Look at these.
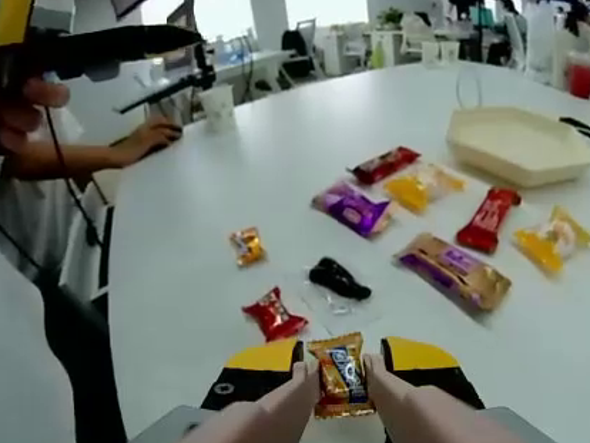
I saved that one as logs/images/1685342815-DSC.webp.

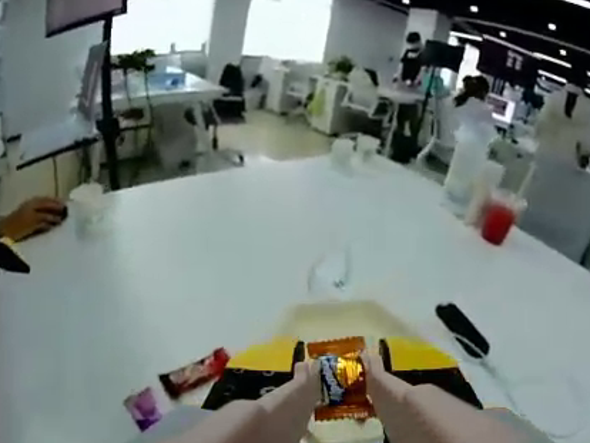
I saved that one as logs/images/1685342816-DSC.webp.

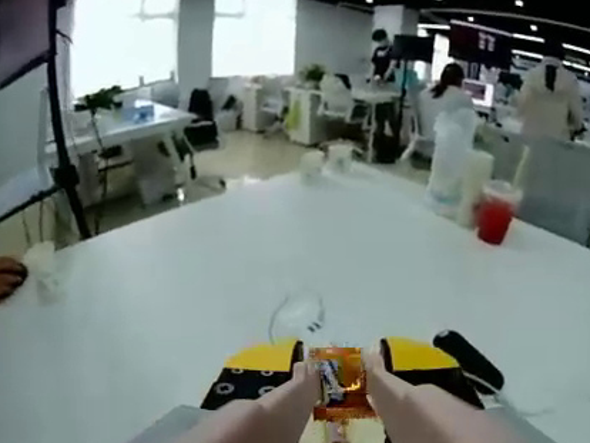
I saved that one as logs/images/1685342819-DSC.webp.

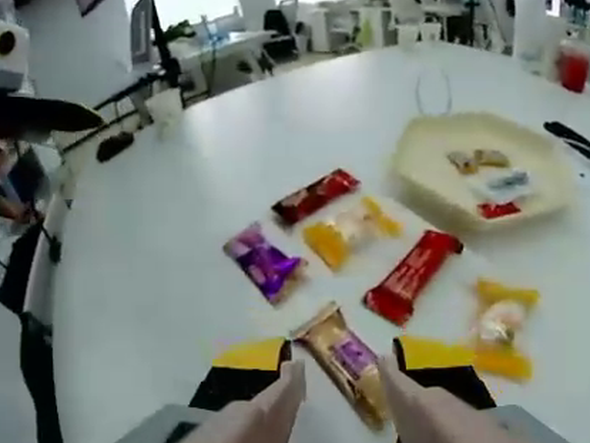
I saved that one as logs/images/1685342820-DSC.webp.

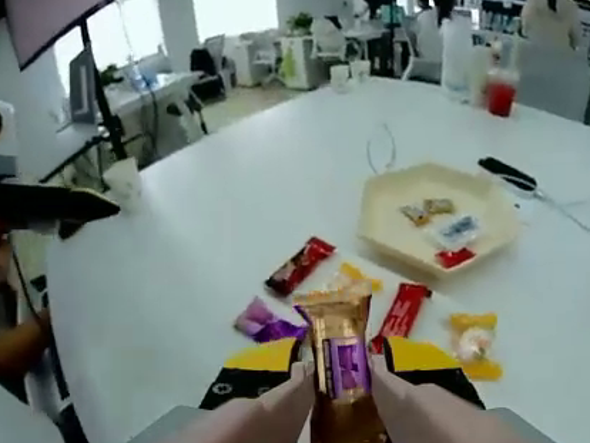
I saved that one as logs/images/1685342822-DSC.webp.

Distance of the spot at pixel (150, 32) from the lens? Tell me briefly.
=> The depth of the spot at pixel (150, 32) is 142.7 inches.
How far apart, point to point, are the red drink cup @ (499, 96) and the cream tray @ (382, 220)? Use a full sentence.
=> The red drink cup @ (499, 96) and the cream tray @ (382, 220) sit about 22.1 inches from each other.
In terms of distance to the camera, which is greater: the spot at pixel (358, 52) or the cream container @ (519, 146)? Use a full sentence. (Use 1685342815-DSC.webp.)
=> Between the spot at pixel (358, 52) and the cream container @ (519, 146), the greater distance from the camera belongs to the spot at pixel (358, 52).
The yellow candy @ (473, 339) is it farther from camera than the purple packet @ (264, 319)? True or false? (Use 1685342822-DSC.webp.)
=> false
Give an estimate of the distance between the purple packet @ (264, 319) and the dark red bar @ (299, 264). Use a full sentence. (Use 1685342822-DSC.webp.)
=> Going straight from the purple packet @ (264, 319) to the dark red bar @ (299, 264) covers 3.2 inches.
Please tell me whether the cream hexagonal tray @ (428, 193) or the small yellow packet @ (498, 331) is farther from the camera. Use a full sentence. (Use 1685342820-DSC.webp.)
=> Between the cream hexagonal tray @ (428, 193) and the small yellow packet @ (498, 331), the one lying at greater depth is the cream hexagonal tray.
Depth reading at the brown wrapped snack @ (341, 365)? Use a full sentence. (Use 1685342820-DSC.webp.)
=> The camera depth at the brown wrapped snack @ (341, 365) is 6.4 inches.
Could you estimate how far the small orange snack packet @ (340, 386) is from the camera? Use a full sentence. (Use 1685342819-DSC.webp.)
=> From the lens, the small orange snack packet @ (340, 386) is about 4.4 inches away.
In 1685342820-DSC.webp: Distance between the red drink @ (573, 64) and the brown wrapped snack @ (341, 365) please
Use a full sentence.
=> As the crow flies, the red drink @ (573, 64) to the brown wrapped snack @ (341, 365) is 30.4 inches.
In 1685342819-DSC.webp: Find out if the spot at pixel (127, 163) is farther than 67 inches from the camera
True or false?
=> true
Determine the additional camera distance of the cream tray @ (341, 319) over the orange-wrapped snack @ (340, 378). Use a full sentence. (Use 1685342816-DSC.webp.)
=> The difference in camera distance, the cream tray @ (341, 319) minus the orange-wrapped snack @ (340, 378), is 11.6 inches.
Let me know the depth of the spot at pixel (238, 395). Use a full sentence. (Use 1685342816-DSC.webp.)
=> The spot at pixel (238, 395) appears at a camera distance of 3.0 inches.
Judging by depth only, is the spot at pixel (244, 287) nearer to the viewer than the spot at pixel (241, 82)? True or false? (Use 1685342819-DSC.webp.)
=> true
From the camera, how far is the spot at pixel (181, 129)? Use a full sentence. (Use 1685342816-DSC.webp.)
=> The spot at pixel (181, 129) is at a depth of 100.1 inches.
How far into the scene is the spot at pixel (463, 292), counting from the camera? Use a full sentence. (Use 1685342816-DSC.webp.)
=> The camera is separated from the spot at pixel (463, 292) by 18.9 inches.
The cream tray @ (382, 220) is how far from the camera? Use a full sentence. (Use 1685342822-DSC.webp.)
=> The cream tray @ (382, 220) lies at roughly 15.3 inches from the camera.
